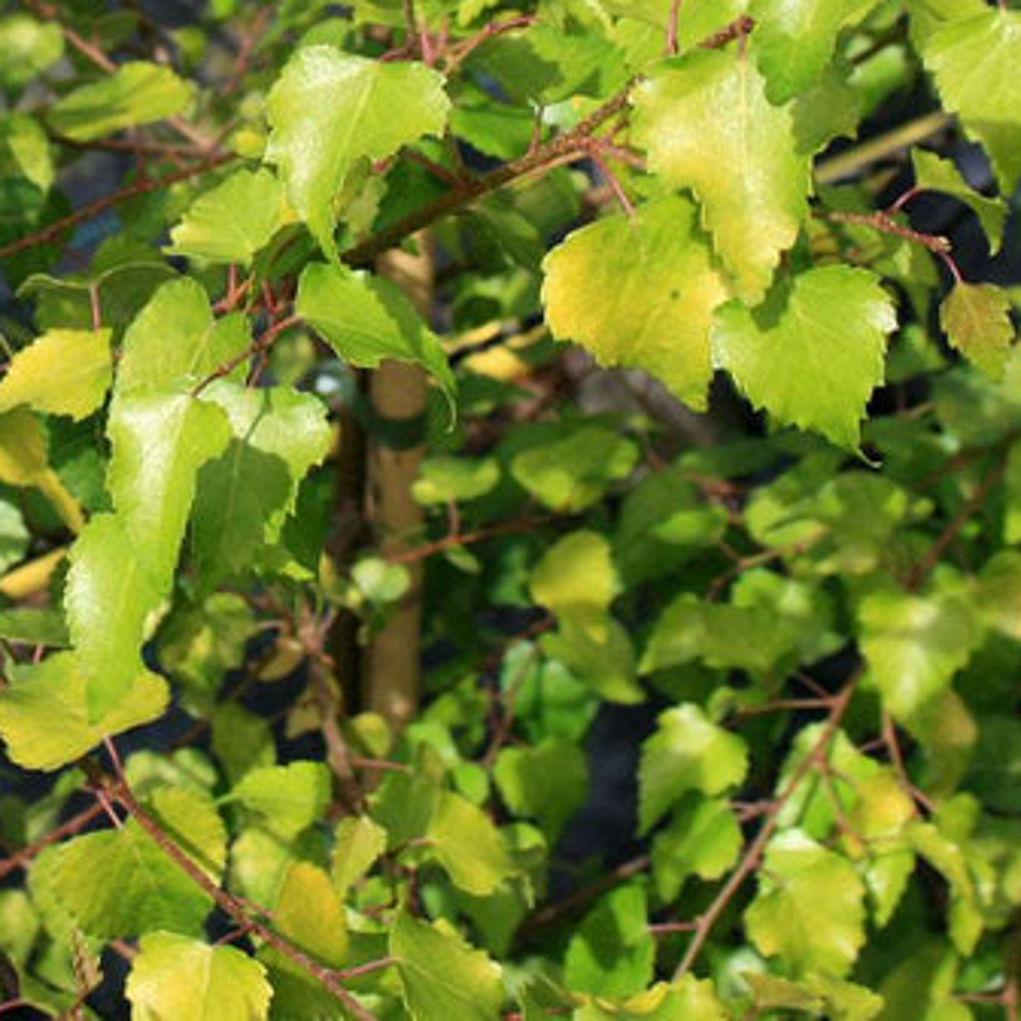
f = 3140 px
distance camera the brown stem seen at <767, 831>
about 83.6 cm
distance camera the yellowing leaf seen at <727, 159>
about 59.5 cm
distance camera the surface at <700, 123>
about 59.6 cm
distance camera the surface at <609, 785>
about 116.4 cm
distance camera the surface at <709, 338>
about 62.8 cm
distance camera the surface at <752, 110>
about 59.7 cm
